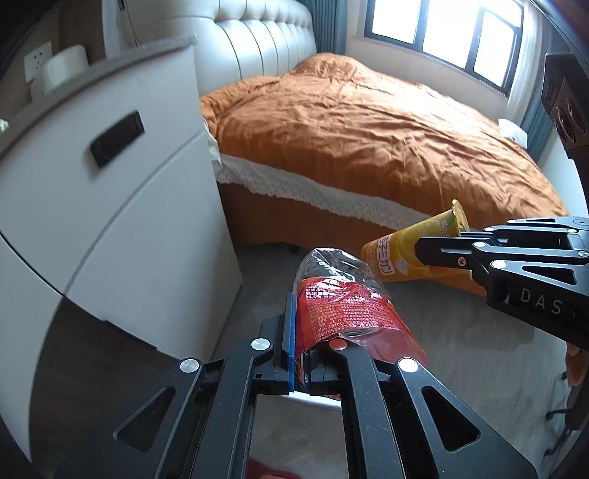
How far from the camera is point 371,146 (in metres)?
0.511

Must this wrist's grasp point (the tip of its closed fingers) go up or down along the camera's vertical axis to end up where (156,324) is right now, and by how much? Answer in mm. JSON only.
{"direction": "down", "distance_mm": 98}

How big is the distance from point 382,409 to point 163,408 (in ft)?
0.214

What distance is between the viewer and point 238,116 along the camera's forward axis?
1.816ft

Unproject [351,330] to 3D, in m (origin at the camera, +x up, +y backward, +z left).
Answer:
(-0.034, -0.086, -0.023)

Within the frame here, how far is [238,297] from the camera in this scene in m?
0.798

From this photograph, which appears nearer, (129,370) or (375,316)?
(375,316)

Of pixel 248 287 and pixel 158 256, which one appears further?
pixel 248 287

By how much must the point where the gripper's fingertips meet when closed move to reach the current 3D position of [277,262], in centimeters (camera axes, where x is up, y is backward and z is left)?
(-3.0, -76.8, 6.9)

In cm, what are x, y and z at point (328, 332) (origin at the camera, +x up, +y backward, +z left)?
(-3.5, -8.6, -1.3)

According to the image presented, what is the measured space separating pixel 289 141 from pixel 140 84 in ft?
1.275

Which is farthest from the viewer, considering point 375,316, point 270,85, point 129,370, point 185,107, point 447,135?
point 270,85

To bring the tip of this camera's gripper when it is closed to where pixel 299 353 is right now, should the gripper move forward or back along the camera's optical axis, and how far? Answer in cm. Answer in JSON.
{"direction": "back", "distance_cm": 4.8}

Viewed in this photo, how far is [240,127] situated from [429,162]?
1.673 ft

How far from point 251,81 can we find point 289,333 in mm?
839

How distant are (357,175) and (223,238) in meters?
0.349

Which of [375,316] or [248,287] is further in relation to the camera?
[248,287]

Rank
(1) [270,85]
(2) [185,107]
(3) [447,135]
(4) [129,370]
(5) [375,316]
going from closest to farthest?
(5) [375,316] → (2) [185,107] → (4) [129,370] → (3) [447,135] → (1) [270,85]

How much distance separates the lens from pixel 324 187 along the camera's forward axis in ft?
1.752

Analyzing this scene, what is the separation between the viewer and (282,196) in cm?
58.8

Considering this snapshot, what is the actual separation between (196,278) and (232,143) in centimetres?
34.3

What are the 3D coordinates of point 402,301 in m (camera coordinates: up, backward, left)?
(-0.214, -0.802, -0.422)

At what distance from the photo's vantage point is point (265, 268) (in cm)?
87.9

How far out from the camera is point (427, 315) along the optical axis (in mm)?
761

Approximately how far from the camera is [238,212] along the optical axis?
26.99 inches

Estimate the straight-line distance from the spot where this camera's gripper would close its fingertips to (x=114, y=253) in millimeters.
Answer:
236

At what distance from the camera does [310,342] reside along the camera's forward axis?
0.084 m
